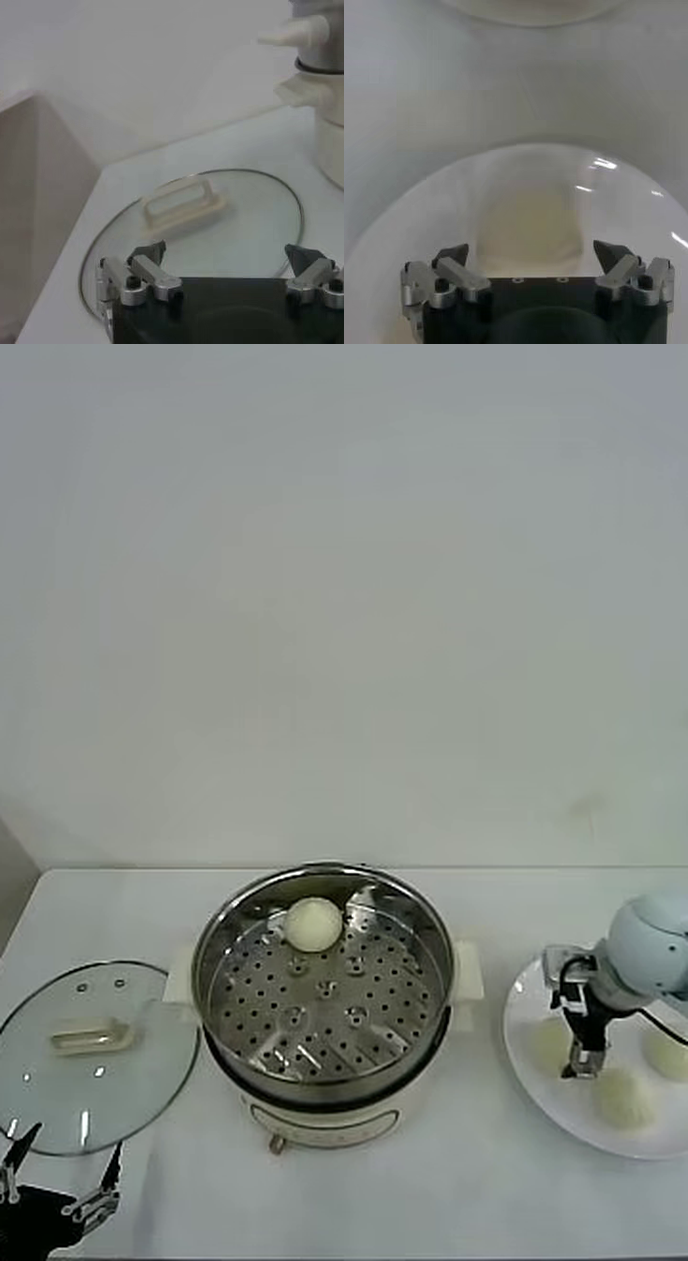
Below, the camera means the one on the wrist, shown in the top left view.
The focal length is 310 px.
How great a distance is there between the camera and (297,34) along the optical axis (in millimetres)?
257

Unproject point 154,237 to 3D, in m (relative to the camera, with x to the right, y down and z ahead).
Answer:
(-0.020, 0.082, 0.388)

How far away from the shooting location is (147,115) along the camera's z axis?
671mm

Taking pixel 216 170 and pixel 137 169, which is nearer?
pixel 216 170

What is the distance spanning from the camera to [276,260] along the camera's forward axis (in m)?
0.294

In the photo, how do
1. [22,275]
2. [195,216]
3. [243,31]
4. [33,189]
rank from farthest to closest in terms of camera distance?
[22,275], [33,189], [243,31], [195,216]

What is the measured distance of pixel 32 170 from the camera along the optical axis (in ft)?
2.424

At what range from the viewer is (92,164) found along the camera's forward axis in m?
0.727

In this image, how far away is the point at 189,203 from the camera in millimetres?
371

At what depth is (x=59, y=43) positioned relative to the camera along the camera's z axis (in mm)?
619

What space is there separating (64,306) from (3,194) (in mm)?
508

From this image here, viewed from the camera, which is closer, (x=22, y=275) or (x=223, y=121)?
(x=223, y=121)

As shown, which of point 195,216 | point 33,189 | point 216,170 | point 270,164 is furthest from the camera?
point 33,189

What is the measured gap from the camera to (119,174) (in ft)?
2.089

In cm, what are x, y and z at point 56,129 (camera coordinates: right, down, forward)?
(-24.3, -9.1, 69.5)

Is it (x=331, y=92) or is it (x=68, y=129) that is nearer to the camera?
(x=331, y=92)

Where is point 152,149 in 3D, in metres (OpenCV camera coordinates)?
(-0.042, -0.049, 0.696)

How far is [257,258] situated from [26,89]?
57.4 centimetres

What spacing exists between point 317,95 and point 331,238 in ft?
0.468

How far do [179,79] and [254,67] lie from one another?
0.156 meters

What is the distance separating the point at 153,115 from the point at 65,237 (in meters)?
0.396

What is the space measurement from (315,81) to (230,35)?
0.353 meters

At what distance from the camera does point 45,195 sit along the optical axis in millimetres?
766
